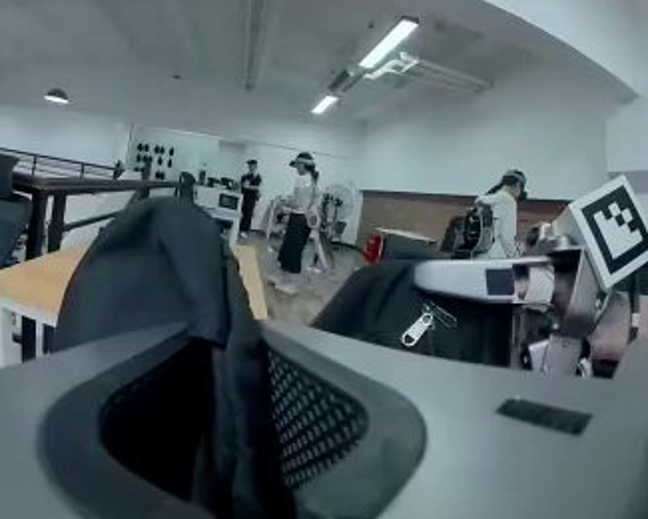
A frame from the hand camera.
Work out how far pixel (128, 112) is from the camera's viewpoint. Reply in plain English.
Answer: Pixel (128, 112) is at a depth of 4.45 m.
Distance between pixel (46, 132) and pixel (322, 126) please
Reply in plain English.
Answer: Between pixel (46, 132) and pixel (322, 126), the distance is 5.81 m.
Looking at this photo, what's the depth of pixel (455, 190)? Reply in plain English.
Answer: The camera sees pixel (455, 190) at a depth of 4.37 m.
